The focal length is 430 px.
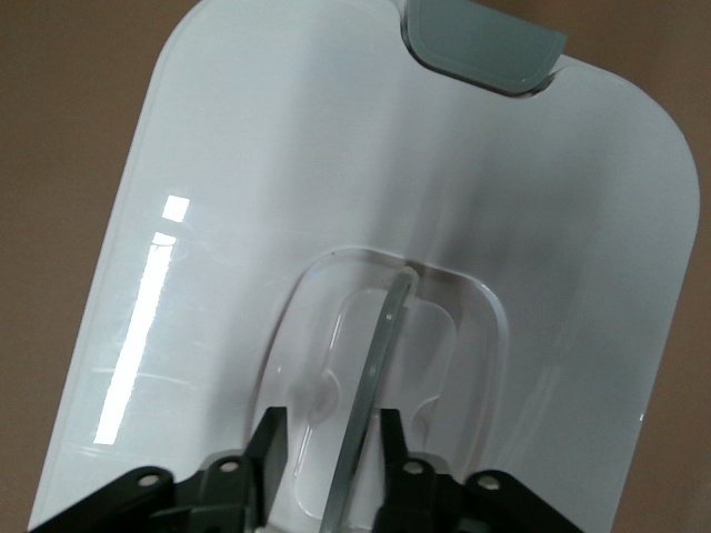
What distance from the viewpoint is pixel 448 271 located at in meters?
0.215

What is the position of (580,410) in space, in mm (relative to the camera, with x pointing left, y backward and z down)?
(-113, -218, 71)

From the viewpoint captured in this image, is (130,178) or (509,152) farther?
(509,152)

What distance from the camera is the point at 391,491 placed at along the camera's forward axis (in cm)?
10.6

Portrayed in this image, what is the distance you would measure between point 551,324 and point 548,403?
4.0 centimetres

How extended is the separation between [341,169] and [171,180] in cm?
7.9

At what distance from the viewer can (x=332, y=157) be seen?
208 millimetres

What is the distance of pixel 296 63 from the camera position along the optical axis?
0.663 feet

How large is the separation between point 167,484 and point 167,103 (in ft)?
0.531

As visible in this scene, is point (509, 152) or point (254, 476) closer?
point (254, 476)

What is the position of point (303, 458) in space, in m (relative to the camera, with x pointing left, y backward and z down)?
(0.026, -0.205, 0.089)

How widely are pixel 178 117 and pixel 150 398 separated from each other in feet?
0.428

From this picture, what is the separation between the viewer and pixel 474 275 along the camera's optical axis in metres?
0.216

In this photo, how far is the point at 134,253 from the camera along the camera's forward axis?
19.4cm

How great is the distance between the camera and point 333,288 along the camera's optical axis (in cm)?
21.0

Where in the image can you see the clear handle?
(373, 366)

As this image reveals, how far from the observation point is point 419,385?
0.701ft
